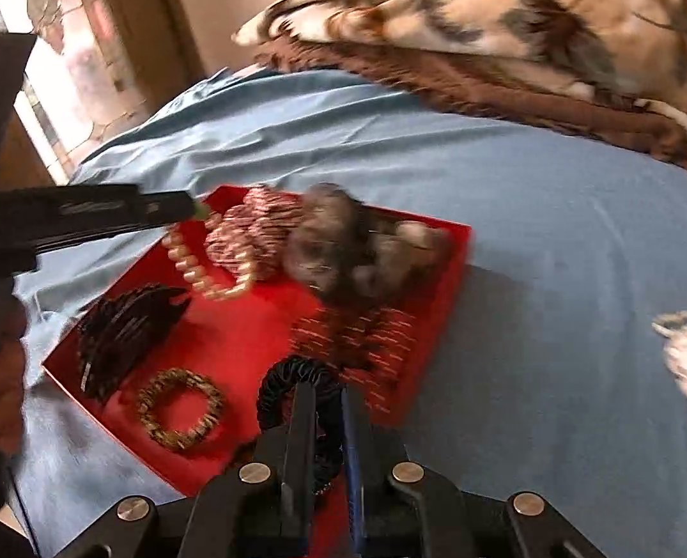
The striped pink scrunchie at 259,229 vs the surface at 572,91: is the first one nearer the camera? (Y/N)
Y
Estimate the distance from the camera to the grey fuzzy scrunchie at 361,248. Report lengths in inches. A rough figure will do.
10 inches
Assess if the folded leaf-print blanket at 551,11 is at a larger distance from the camera than the black hair clip at 124,331. (Y/N)
Y
how far apart the grey fuzzy scrunchie at 361,248 and the red tray at 440,286
Report lengths in inches. A rough figure will do.
2 inches
nearer the camera? the red tray at 440,286 or the surface at 423,83
the red tray at 440,286
Okay, the surface at 205,411 versus the surface at 197,196: which one's closer to the camera?
the surface at 205,411
Hey, which is nearer the camera, the surface at 264,271 or the surface at 502,60?
the surface at 264,271
